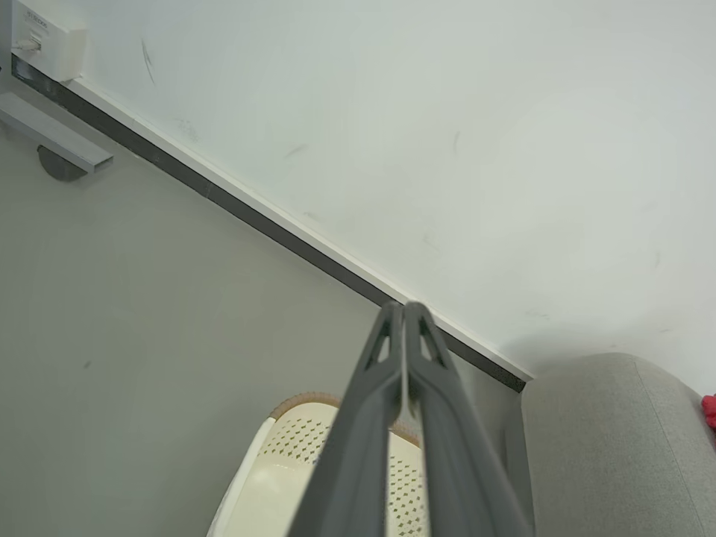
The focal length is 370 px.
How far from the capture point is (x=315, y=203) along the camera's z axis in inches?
27.93

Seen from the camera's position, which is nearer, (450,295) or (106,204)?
(106,204)

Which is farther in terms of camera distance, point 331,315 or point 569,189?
point 331,315

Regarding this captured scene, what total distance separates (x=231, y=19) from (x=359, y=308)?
21.20 inches

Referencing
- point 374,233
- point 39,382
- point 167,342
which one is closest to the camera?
point 39,382

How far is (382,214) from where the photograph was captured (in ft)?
2.260

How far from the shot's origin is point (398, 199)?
66.4 centimetres

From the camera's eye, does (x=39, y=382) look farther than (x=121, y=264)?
No

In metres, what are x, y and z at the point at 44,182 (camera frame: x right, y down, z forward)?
(-0.478, -0.131, 0.591)

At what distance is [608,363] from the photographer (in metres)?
0.590

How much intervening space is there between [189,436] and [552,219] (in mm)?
648

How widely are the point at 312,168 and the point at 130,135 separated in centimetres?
33.8

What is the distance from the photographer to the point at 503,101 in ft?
1.737

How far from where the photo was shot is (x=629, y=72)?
0.468m

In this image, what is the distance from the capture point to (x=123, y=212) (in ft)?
2.074

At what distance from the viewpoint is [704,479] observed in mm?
409

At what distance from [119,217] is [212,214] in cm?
15.5

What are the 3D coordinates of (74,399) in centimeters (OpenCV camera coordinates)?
(-32.7, 15.2, 43.6)

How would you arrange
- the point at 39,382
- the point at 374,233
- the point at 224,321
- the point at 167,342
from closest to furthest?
the point at 39,382 < the point at 167,342 < the point at 224,321 < the point at 374,233

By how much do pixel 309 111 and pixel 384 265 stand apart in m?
0.321

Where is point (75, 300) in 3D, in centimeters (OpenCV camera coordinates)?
(-37.3, 4.3, 50.9)

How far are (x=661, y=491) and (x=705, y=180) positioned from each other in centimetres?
47.0

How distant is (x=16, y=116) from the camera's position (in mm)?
550
